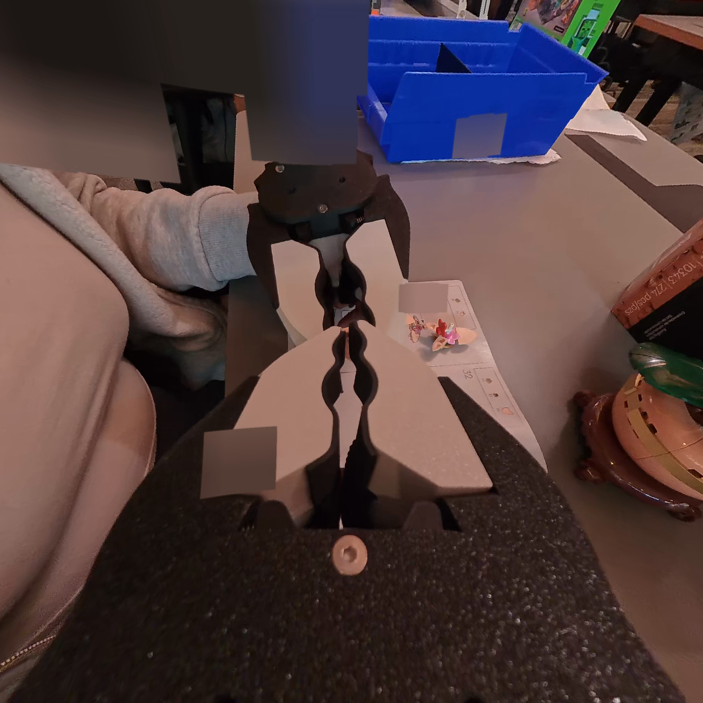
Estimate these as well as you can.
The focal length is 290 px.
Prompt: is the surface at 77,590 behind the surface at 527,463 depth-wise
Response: yes

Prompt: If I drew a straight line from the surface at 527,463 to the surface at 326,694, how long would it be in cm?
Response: 5.7

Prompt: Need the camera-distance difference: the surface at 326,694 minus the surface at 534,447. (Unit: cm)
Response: -17.5

